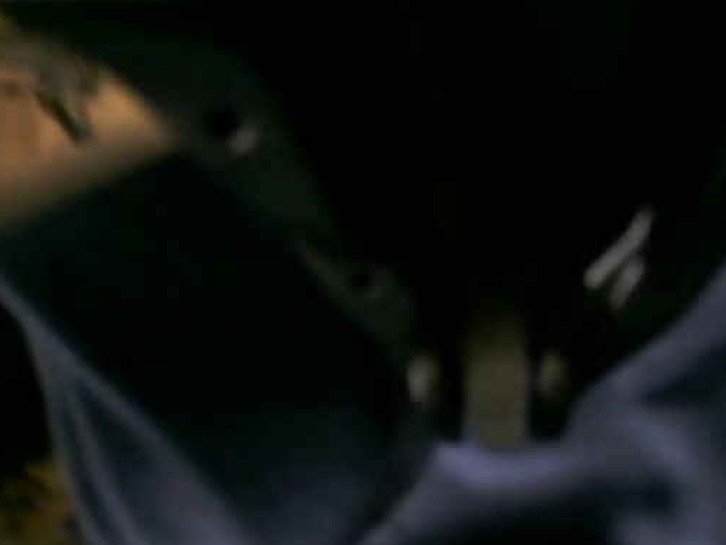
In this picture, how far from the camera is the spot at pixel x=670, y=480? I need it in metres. About 0.115m from the camera.
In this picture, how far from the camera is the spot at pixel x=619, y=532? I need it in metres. About 0.124m from the camera.
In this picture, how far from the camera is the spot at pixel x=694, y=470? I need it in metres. About 0.111m from the camera.
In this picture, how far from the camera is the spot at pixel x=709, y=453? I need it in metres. About 0.109m from the camera.
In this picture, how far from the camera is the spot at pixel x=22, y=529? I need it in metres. About 0.899m from the camera.
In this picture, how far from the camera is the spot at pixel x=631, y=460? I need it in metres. About 0.124m from the camera.
